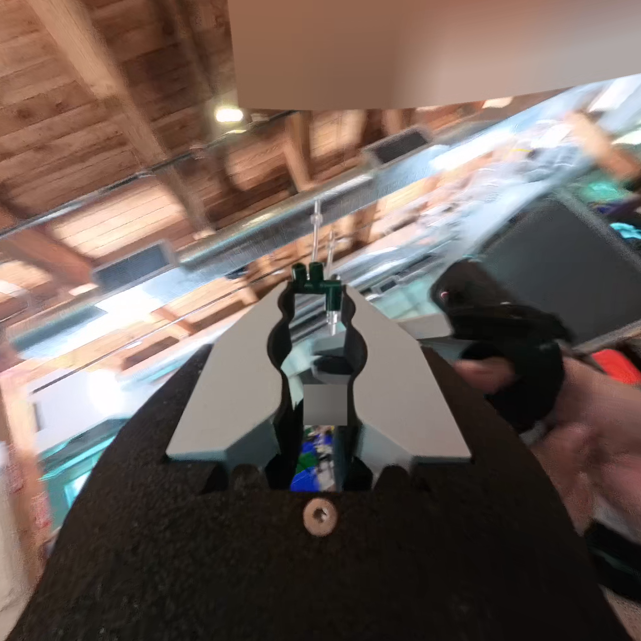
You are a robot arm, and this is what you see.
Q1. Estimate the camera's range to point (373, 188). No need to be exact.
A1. Approximately 2.9 m.

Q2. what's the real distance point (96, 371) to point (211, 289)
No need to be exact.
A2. Approximately 2.1 m.

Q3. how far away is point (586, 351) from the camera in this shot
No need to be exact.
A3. Approximately 0.6 m.

